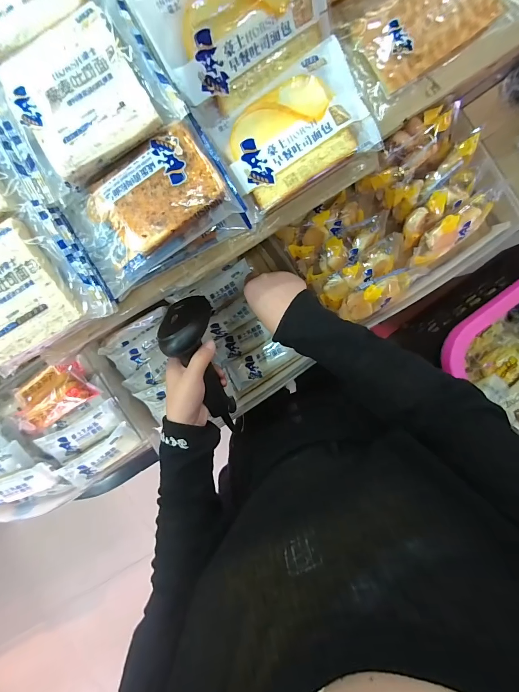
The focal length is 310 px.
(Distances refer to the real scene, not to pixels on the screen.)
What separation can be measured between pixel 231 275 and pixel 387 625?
392 millimetres

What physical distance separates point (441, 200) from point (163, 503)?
0.505 meters

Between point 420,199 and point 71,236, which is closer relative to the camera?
point 71,236

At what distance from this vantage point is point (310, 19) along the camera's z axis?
0.877 feet

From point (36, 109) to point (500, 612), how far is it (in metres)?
0.461

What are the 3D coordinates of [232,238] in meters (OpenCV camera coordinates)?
(-0.028, -0.110, 0.323)

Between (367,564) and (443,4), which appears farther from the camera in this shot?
(443,4)

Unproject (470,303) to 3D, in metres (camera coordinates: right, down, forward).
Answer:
(0.438, -0.088, 0.651)

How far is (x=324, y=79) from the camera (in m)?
0.284

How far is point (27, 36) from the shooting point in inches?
10.04

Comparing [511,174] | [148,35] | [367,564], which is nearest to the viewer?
[367,564]

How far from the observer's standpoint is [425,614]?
0.541 ft

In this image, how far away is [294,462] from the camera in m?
0.378

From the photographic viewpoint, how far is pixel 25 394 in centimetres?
43.3

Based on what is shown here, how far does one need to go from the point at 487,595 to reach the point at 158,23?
16.86 inches

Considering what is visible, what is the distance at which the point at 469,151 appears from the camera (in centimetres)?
39.7

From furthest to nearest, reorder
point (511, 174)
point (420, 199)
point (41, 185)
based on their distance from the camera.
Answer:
point (511, 174) > point (420, 199) > point (41, 185)

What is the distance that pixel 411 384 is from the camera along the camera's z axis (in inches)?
12.85

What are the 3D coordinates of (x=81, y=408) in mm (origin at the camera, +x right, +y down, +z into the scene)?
(-251, 87, 441)

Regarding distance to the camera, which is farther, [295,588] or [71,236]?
[71,236]

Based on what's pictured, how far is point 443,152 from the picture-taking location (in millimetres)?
415

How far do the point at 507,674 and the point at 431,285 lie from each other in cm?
40.0

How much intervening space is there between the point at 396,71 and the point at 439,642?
0.432 m
